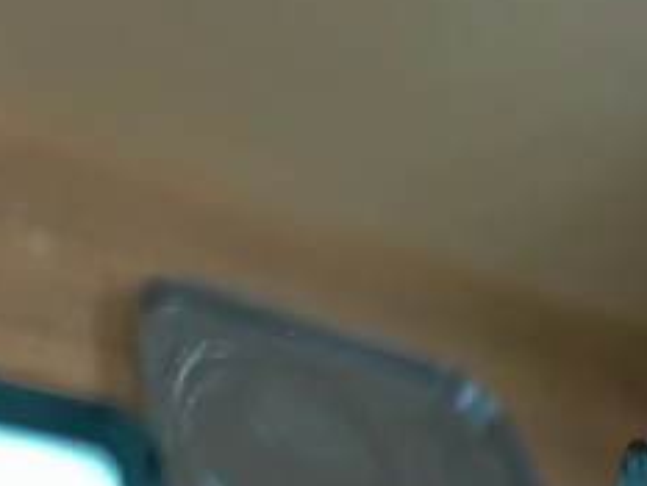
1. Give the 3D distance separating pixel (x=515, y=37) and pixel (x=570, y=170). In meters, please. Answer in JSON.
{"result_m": 0.161}
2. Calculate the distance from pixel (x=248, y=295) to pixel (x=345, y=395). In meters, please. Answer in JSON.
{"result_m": 0.093}
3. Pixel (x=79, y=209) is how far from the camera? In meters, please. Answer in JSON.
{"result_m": 0.599}
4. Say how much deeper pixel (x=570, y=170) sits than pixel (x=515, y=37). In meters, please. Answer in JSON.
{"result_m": 0.111}
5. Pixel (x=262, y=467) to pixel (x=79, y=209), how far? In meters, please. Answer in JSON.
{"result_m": 0.215}
